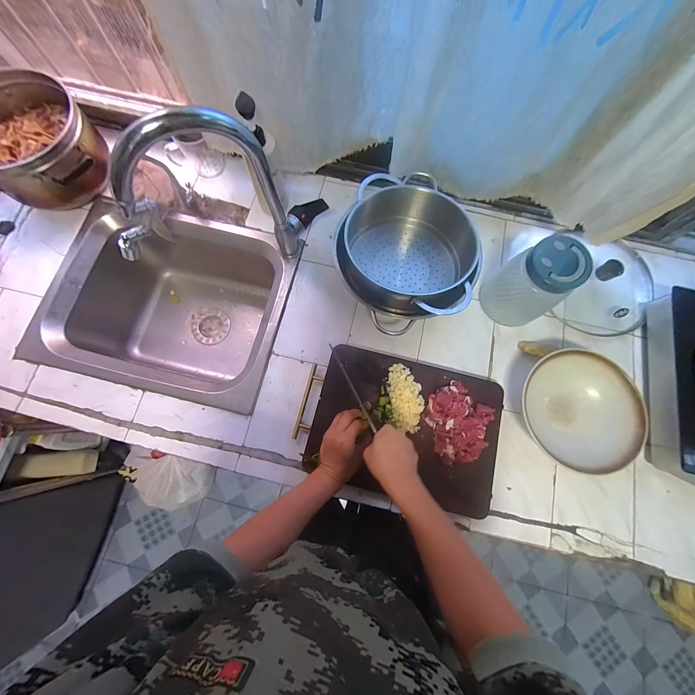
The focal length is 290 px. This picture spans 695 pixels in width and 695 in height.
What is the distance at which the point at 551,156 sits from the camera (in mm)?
551

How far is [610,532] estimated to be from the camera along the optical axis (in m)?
0.535

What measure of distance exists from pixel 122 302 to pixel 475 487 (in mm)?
904

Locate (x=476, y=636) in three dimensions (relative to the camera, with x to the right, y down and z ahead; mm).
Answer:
(122, 272, 275)

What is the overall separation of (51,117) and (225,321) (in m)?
0.550

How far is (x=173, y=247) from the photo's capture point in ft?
2.745

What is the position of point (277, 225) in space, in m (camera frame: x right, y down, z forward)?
(-0.133, -0.233, 0.558)

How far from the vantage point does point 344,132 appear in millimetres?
588

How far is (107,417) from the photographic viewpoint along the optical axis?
56.8 centimetres

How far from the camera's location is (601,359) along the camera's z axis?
525 mm

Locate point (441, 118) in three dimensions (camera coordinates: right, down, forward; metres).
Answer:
(0.163, -0.398, 0.508)

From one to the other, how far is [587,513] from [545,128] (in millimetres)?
692

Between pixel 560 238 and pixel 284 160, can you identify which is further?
pixel 284 160

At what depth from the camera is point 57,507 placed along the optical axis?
0.831m

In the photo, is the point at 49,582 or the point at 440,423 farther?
the point at 49,582

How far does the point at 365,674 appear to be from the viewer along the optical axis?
0.658 ft

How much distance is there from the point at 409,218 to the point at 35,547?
127.8 cm

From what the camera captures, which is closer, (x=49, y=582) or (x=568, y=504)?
(x=568, y=504)

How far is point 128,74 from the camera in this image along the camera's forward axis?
0.735 m

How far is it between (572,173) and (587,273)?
9.17 inches

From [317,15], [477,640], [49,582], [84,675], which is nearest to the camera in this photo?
[84,675]

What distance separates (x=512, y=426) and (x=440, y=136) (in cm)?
56.7

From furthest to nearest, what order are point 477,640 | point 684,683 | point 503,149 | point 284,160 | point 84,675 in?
1. point 684,683
2. point 284,160
3. point 503,149
4. point 477,640
5. point 84,675
